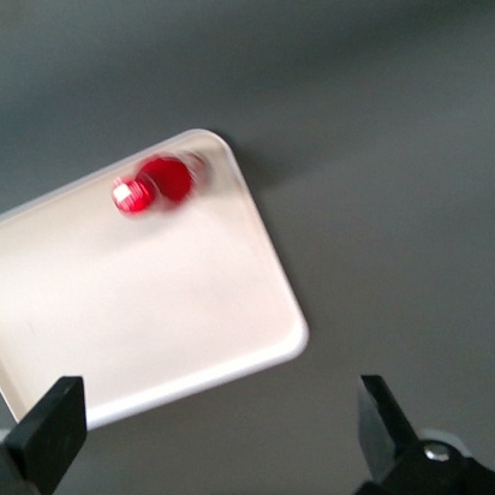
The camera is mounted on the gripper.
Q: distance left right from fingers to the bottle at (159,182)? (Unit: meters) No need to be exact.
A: left by 0.07m
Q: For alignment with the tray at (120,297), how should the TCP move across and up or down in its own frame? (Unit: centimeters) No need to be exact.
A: left by 13cm and down by 7cm
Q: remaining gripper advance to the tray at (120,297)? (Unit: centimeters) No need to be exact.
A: roughly 34cm
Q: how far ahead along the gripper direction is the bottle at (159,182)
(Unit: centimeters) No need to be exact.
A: roughly 26cm
